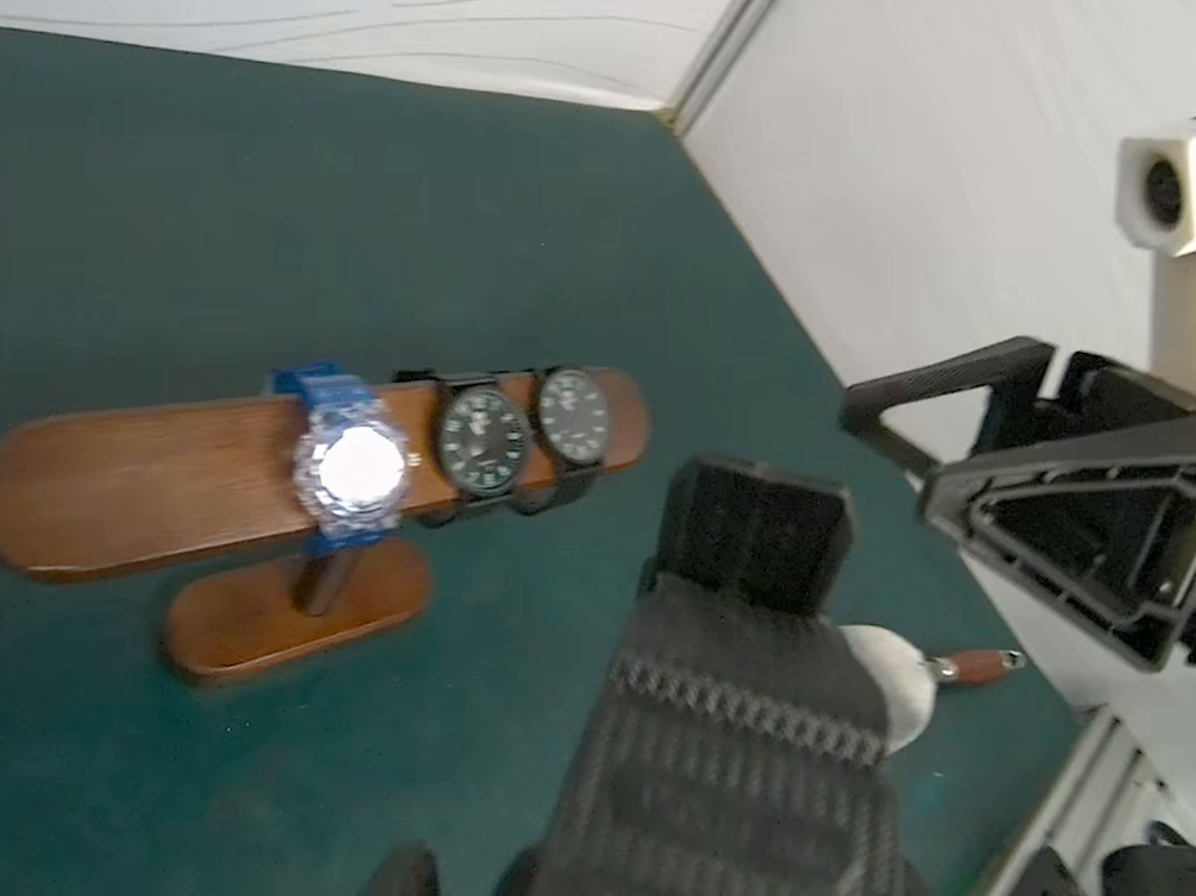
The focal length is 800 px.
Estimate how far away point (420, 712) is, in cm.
39.6
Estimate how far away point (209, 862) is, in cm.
32.0
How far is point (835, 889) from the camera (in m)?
0.072
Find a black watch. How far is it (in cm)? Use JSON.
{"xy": [565, 401], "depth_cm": 33.5}
